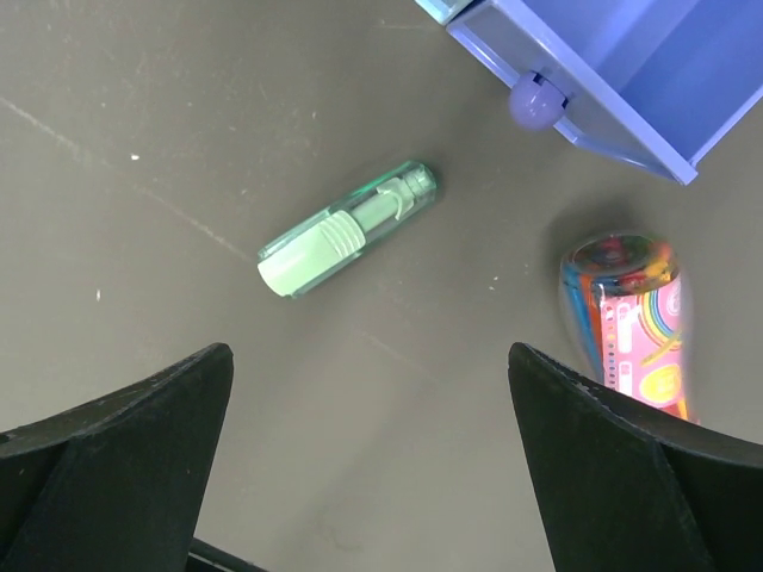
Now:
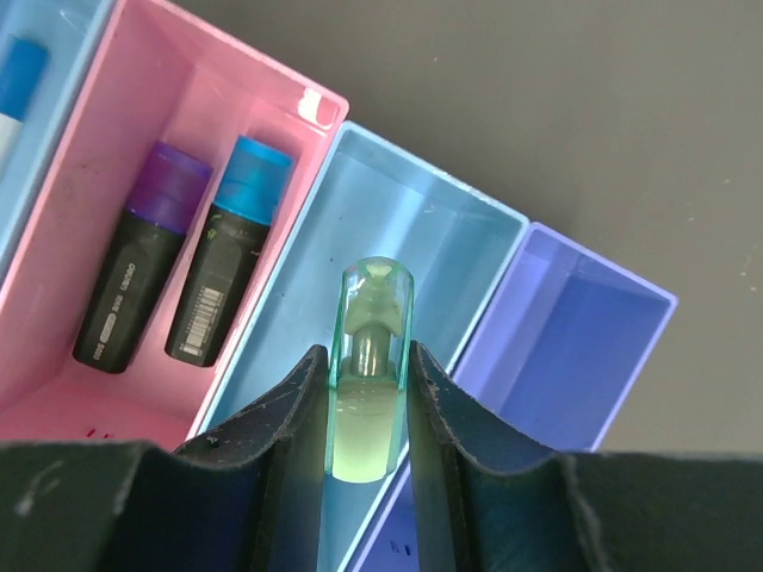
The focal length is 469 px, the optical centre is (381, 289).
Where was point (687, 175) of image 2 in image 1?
out of view
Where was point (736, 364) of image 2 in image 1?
out of view
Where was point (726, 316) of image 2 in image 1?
out of view
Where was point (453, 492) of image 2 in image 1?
on the gripper
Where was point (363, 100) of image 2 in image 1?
out of view
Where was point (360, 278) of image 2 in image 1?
moved
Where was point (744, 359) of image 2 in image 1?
out of view
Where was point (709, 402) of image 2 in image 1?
out of view
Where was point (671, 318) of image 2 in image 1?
out of view
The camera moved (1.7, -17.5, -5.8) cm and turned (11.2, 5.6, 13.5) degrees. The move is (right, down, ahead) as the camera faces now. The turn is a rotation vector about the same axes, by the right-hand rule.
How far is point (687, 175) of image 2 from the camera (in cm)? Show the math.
Same point in image 1: out of view, so can't triangulate
Estimated depth ~ 25.3 cm
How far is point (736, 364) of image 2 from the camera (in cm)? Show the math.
Same point in image 1: out of view, so can't triangulate
Estimated depth ~ 28.2 cm
